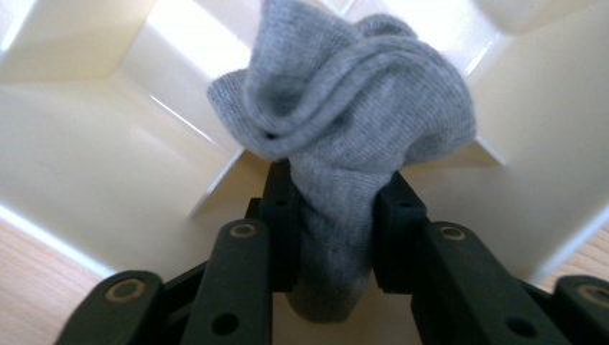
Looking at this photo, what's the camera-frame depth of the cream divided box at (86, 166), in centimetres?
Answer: 12.9
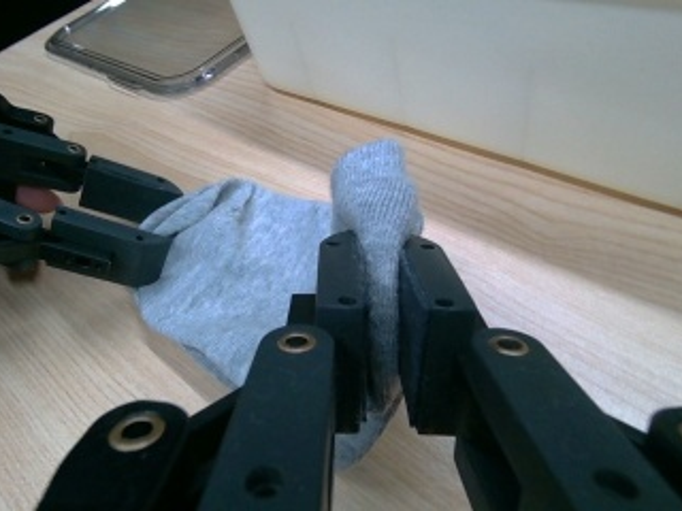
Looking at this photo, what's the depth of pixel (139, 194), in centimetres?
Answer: 20.0
